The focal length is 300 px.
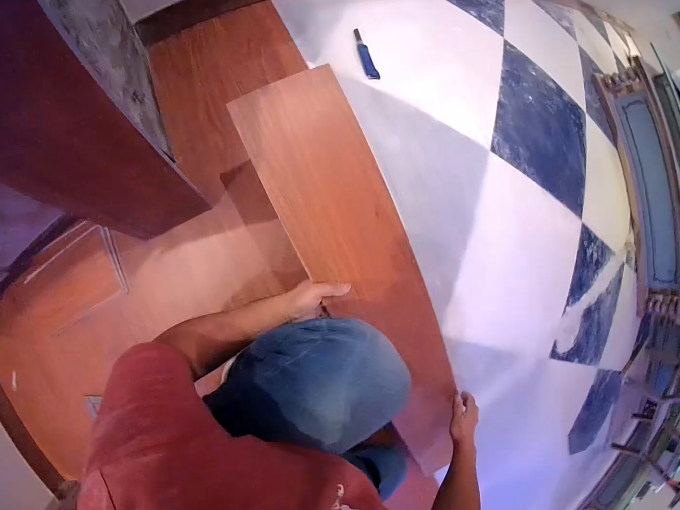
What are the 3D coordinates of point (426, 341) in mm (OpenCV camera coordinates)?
(174, 175, 569)

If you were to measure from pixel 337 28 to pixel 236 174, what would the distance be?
1.835 feet

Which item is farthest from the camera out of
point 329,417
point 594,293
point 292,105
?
point 594,293

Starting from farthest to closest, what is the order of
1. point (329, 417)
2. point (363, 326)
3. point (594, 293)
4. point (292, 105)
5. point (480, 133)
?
point (594, 293) → point (480, 133) → point (292, 105) → point (363, 326) → point (329, 417)

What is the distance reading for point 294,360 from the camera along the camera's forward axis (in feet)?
0.989

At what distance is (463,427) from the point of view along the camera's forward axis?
0.597m

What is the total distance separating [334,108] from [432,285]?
0.574 m

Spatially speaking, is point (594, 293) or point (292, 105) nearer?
point (292, 105)

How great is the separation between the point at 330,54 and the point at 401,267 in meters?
0.652

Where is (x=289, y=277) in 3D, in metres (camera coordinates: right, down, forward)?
(-0.123, 0.053, 0.715)

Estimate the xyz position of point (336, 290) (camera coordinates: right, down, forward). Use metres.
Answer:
(-0.005, 0.059, 0.494)

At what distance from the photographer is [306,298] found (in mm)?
485

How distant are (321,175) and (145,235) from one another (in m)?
0.450

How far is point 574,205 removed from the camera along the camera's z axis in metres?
0.975

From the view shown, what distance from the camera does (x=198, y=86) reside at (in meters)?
0.680

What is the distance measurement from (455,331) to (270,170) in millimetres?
733

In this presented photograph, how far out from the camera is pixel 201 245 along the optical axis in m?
0.657

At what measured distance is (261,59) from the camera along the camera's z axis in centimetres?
68.2

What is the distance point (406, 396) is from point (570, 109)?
1493mm

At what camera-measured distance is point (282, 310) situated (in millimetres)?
465

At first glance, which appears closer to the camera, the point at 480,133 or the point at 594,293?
the point at 480,133

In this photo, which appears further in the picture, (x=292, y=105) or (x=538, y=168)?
(x=538, y=168)

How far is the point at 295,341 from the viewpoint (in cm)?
32.7
